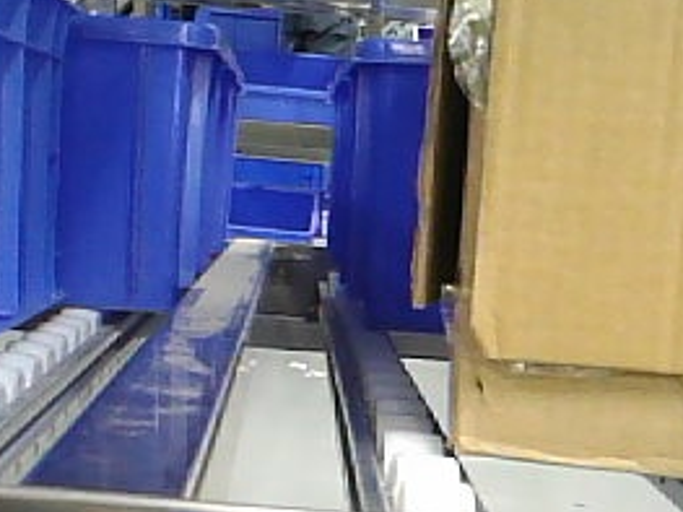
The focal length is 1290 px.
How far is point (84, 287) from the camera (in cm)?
77.9
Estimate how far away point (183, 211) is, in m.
0.796
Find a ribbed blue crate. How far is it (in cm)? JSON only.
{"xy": [151, 84], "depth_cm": 75.8}
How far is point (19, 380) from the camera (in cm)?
57.1
